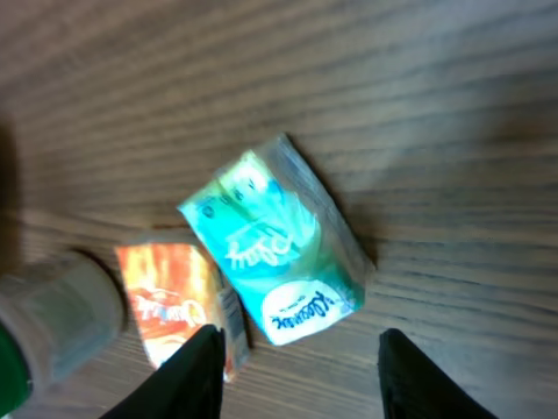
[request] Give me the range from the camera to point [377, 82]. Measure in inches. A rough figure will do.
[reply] 5 in.
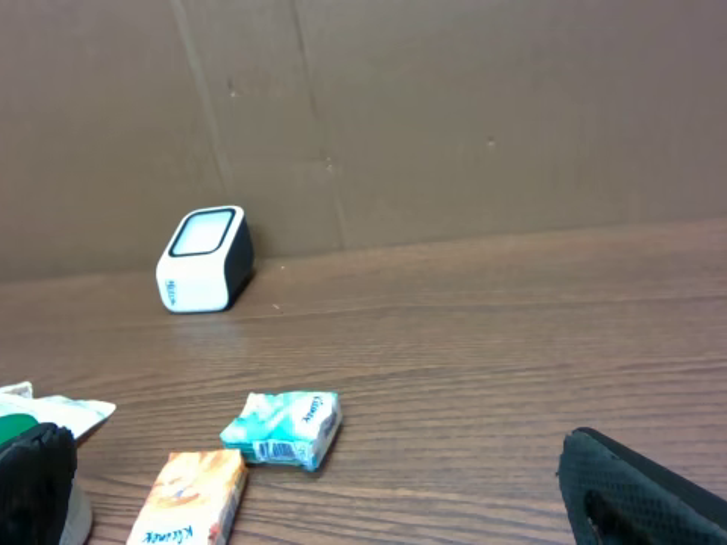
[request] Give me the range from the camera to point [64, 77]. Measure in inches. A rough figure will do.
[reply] 24 in.
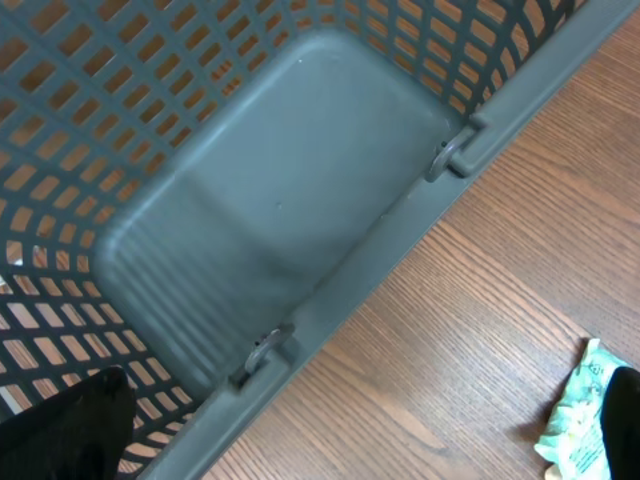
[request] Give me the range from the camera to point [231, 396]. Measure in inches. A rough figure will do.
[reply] 6 in.
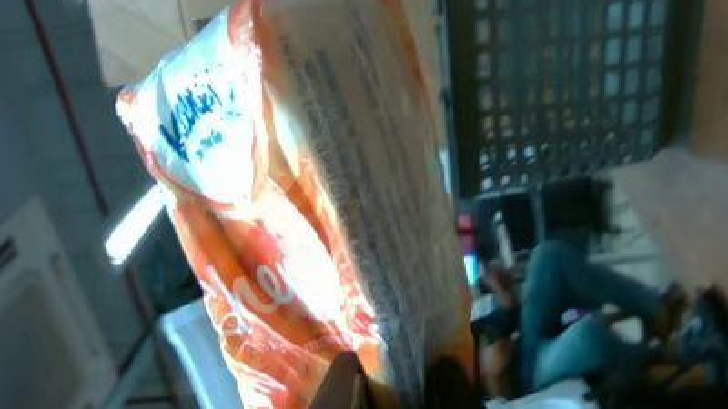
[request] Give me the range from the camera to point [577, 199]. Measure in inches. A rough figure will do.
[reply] 138 in.
